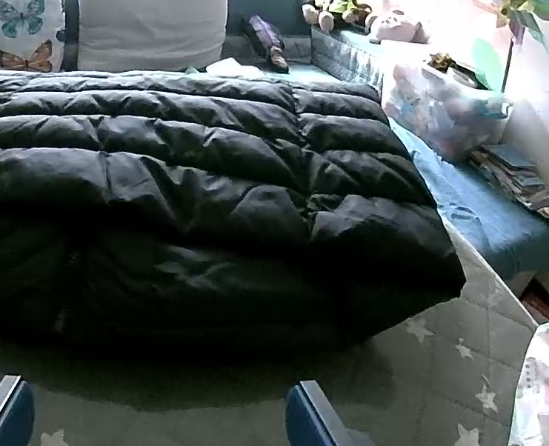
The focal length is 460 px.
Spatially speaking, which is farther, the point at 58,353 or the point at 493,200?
the point at 493,200

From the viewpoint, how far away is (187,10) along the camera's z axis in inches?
57.04

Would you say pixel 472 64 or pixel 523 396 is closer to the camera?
pixel 523 396

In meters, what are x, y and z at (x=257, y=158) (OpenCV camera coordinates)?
(-0.009, -0.036, 0.254)

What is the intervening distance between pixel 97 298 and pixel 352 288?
131 millimetres

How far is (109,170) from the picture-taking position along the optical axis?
0.225 m

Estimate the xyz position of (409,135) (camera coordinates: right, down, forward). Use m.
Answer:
(0.377, -0.239, 1.197)

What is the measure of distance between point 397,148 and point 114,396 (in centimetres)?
22.5

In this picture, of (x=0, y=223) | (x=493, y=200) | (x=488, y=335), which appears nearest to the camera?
(x=0, y=223)

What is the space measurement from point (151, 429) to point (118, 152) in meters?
0.148

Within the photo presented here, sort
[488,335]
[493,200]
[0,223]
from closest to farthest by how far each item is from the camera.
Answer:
[0,223] < [488,335] < [493,200]

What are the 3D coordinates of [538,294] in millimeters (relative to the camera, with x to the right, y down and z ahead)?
(776, 178, 1136)

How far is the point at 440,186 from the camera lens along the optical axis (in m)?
0.992

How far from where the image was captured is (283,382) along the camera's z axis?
0.793ft

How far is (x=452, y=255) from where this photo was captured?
0.234m

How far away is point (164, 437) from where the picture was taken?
7.75 inches

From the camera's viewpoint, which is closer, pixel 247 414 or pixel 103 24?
pixel 247 414

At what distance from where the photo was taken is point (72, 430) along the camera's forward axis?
18.6 centimetres

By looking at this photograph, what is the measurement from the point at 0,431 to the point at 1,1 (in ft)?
5.194

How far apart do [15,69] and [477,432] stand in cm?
154.7

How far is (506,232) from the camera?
3.044 feet

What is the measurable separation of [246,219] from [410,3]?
150.5cm

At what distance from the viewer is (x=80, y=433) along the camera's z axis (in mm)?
186
